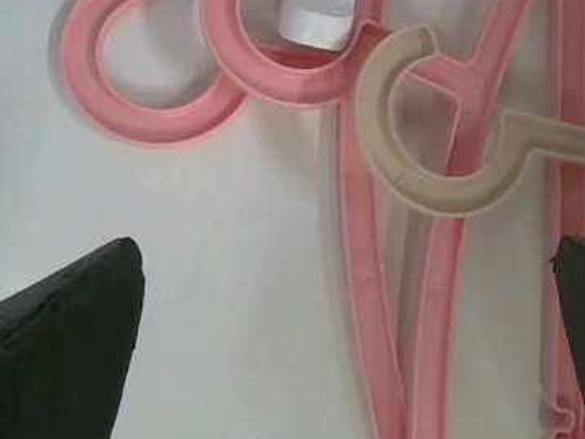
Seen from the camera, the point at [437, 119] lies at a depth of 12 inches.
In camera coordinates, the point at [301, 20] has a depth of 11 inches.
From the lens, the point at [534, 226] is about 12 inches away.
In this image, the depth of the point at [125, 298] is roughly 6 inches.
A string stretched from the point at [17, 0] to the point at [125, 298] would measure 8 inches.
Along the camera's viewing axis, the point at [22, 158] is 11 inches out.
